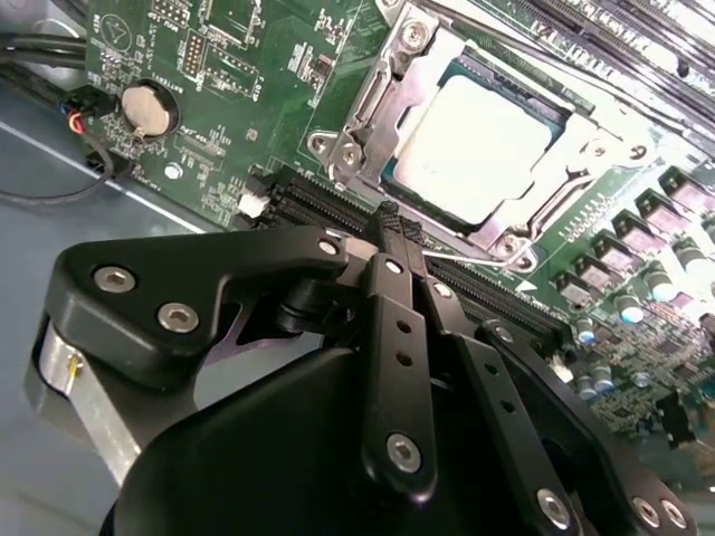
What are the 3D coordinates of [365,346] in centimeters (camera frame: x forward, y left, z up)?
(8.5, -0.2, -1.5)

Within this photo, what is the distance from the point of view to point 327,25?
0.143 meters

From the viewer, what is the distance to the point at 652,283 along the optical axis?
0.164 m

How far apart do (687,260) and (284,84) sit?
15.6cm

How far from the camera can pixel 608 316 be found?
0.608 feet

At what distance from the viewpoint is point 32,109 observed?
20.3 centimetres

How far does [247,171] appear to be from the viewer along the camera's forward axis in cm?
18.4

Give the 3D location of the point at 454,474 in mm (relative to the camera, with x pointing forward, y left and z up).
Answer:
(72, -16, -34)

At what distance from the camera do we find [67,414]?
76 mm

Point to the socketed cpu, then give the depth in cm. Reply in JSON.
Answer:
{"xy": [480, 151], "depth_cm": 14.8}

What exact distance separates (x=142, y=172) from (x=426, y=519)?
18.9cm

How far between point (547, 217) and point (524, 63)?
55mm

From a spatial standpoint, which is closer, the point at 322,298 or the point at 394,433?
the point at 394,433

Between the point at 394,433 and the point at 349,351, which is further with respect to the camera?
the point at 349,351

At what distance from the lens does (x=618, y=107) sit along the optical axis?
13.6cm

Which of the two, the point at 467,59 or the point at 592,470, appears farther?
the point at 467,59

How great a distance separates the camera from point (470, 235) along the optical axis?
170 millimetres

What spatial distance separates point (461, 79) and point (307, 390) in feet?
0.354
